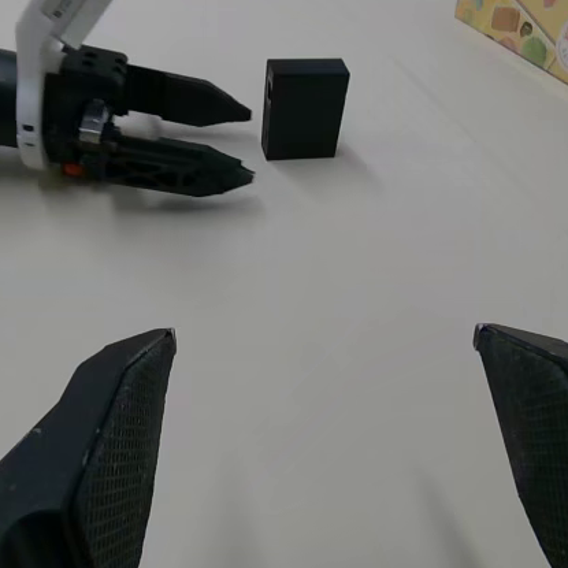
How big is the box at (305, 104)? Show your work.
True size ≈ 5.4 cm
Endpoints: (305, 59), (305, 158)
Size in the image = 158 - 59 = 99 px
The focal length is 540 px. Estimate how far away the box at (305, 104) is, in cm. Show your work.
Depth = focal length * true size / size in the image = 540 * 5.4 / 99 = 29.5 cm
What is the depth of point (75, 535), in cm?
5.8
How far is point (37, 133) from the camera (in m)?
0.254
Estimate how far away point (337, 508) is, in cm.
17.7
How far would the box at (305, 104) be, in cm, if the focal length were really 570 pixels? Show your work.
Depth = focal length * true size / size in the image = 570 * 5.4 / 99 = 31.1 cm
